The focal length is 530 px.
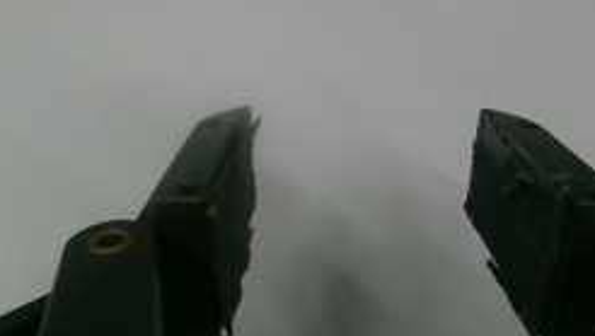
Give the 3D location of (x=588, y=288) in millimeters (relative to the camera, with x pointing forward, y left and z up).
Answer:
(73, -40, -17)

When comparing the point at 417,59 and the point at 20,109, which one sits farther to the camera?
the point at 417,59

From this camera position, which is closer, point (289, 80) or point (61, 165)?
point (61, 165)

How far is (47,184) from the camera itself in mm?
142

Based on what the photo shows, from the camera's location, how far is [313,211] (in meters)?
0.144

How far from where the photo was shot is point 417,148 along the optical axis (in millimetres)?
157

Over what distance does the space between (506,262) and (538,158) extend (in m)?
0.018

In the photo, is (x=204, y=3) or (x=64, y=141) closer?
(x=64, y=141)

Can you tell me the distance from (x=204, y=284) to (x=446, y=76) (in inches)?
4.92

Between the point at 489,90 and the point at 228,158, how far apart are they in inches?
4.61

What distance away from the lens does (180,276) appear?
0.076 m

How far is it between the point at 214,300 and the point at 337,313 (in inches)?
2.32

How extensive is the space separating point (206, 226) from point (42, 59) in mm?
121

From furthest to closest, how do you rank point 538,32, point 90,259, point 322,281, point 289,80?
point 538,32 → point 289,80 → point 322,281 → point 90,259

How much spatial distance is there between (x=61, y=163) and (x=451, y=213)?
108 mm

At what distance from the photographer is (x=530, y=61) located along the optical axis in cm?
18.1

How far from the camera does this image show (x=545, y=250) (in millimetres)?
74

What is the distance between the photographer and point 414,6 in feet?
0.629

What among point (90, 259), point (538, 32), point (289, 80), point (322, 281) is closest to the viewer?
point (90, 259)

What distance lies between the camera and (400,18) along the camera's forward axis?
18.7 cm

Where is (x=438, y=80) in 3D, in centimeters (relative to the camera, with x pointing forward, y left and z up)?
(17.3, -4.7, 2.9)

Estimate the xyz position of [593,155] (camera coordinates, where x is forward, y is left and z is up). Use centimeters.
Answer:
(16.1, -9.2, 0.4)

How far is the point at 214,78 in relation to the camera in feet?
0.543
